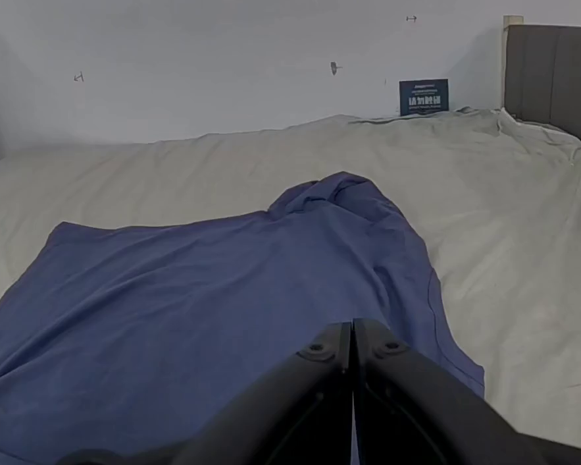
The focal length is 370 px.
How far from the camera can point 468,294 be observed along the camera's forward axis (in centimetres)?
40.9

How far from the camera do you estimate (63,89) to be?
4.087 feet

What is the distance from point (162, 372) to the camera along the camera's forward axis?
1.239ft

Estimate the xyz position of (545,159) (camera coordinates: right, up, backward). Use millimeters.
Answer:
(517, 133, -629)

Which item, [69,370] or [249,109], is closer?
[69,370]

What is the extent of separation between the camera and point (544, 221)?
473mm

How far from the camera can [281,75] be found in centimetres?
116.4

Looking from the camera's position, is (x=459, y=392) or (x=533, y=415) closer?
(x=459, y=392)

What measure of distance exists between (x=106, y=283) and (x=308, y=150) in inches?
23.21

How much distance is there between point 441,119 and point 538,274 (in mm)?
770

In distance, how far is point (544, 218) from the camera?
478 mm

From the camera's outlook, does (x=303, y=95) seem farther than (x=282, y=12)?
Yes

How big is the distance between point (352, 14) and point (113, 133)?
3.196 feet

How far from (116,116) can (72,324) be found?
106.4 centimetres

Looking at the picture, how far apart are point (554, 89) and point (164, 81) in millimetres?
1219

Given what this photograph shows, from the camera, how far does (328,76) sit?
45.43 inches

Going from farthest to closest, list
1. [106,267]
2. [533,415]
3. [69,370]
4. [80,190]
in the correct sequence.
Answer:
[80,190] > [106,267] > [69,370] > [533,415]

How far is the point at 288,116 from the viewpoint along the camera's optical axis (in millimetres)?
1231

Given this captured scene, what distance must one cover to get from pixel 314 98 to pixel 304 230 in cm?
78.3

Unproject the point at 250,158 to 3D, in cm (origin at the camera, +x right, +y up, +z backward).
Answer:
(-10.3, 18.2, -92.4)

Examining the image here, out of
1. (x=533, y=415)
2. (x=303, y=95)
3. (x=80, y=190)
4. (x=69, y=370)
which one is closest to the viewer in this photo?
(x=533, y=415)

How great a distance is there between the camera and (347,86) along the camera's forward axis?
3.819 ft

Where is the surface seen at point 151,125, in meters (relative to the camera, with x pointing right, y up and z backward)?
(-0.522, 0.368, -1.285)
